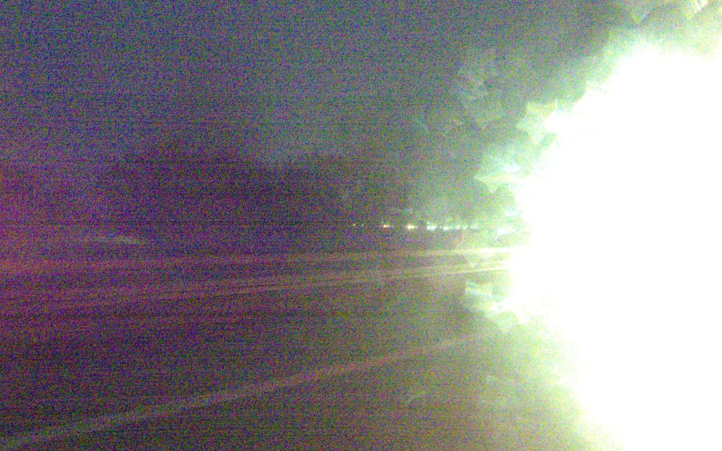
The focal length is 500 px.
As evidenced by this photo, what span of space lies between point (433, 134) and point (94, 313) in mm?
14999

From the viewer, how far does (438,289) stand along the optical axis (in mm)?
13499

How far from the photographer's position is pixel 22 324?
269 inches

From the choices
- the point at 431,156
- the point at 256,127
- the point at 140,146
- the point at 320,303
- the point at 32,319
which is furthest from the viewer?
the point at 431,156

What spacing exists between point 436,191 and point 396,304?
10406 mm

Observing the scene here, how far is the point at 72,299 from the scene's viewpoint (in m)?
7.20

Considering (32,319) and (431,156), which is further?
(431,156)

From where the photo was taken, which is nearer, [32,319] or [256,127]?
[32,319]

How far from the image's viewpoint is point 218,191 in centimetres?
1247

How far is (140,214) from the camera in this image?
1225 cm

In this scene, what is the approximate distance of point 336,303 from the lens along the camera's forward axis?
10.6 metres

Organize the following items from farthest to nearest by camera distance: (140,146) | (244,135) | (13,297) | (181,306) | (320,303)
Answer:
(244,135) → (140,146) → (320,303) → (181,306) → (13,297)

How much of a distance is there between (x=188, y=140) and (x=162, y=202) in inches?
92.2

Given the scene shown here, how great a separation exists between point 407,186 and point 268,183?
946 centimetres

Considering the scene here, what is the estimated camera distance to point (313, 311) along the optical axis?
1001cm

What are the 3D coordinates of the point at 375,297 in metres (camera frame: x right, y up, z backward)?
(0.33, -1.62, -11.69)

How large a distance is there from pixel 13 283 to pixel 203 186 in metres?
7.44

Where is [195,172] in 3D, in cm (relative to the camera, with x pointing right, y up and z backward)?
(-434, 134, -1272)

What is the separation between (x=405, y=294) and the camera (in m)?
12.4

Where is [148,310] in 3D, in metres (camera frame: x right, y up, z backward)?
(-3.69, -1.43, -8.30)

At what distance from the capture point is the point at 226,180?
13.7 m

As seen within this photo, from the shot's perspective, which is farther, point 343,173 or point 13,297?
point 343,173

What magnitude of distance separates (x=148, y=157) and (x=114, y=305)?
5.30 meters
